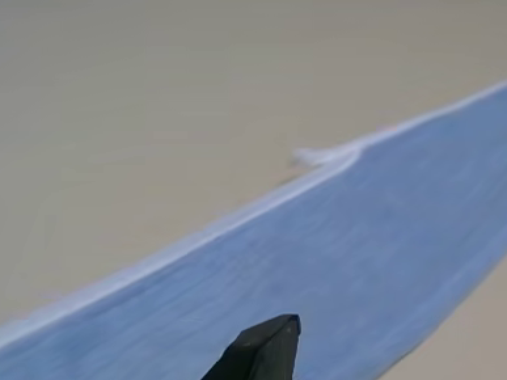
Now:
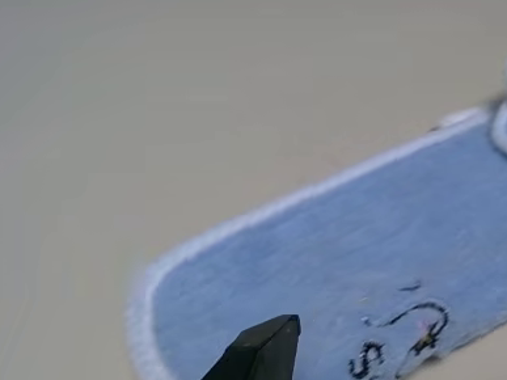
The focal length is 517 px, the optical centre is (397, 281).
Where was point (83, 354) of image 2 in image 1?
out of view
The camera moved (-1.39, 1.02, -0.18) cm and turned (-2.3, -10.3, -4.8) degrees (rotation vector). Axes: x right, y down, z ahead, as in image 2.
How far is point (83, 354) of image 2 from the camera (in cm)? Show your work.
Match in image 1: out of view, so can't triangulate
Depth ≈ 19.6 cm
